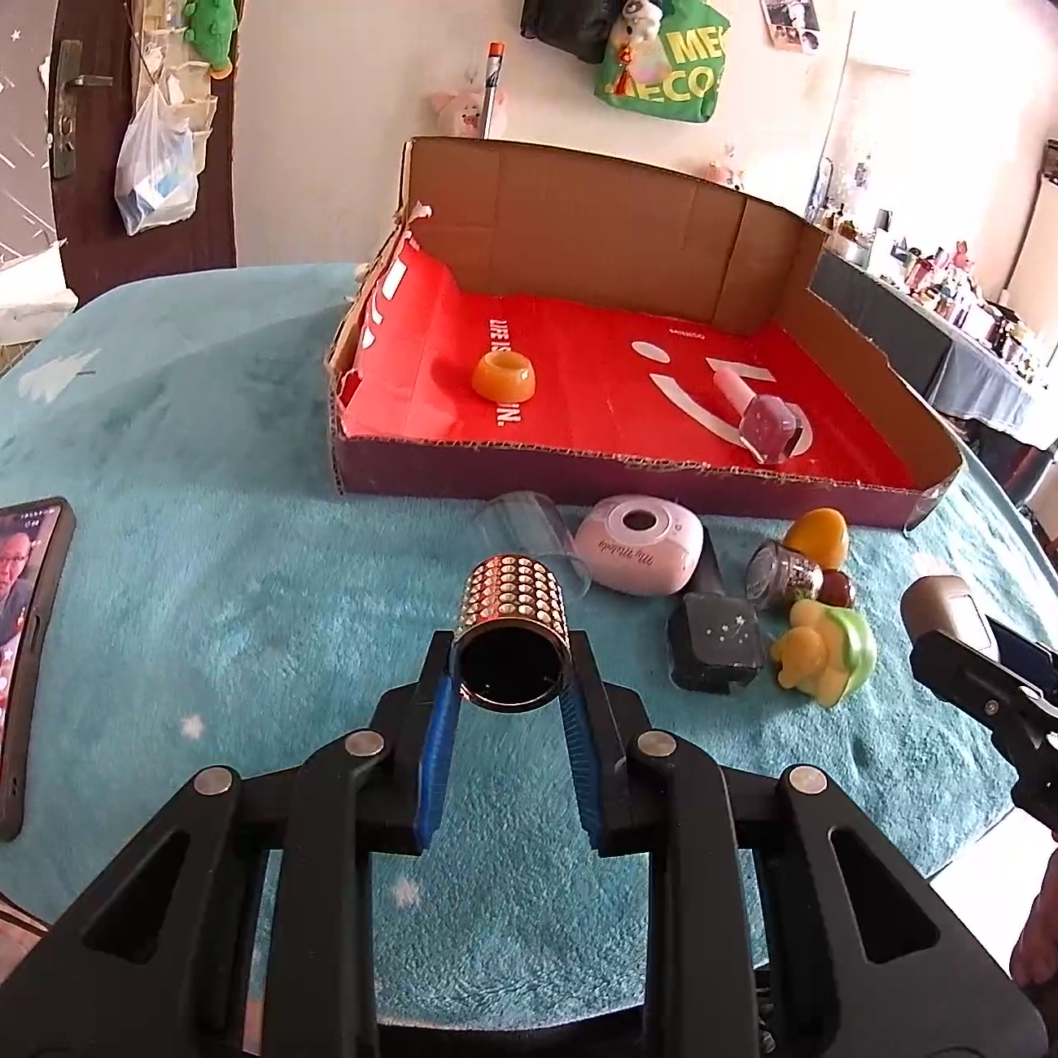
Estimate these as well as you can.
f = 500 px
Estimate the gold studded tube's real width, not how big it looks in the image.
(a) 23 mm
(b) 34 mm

a

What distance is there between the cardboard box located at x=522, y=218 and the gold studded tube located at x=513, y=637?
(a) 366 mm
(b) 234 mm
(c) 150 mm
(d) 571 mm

a

